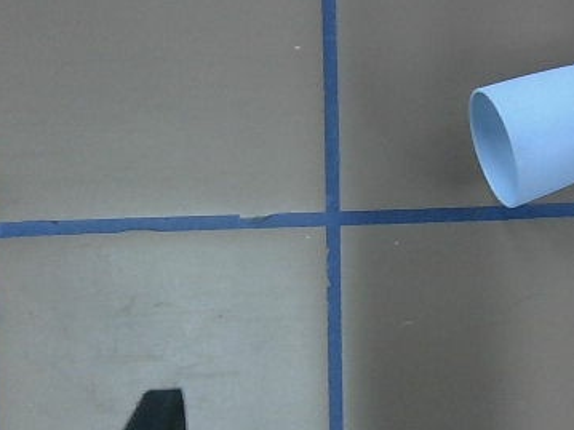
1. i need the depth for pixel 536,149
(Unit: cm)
About 43 cm.
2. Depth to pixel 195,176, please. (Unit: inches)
About 20 in.
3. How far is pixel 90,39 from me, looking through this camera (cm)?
About 52 cm.
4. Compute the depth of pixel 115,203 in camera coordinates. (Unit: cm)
About 52 cm.
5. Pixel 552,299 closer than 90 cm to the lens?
Yes.
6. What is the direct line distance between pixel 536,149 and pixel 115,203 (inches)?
About 11 in.
